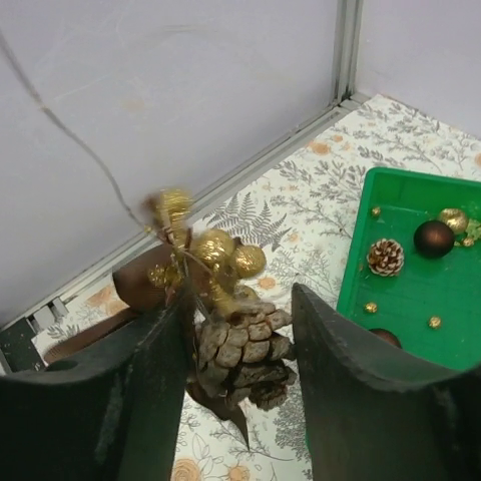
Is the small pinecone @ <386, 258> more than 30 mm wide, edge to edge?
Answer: yep
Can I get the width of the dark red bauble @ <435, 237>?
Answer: The width of the dark red bauble @ <435, 237> is 45 mm.
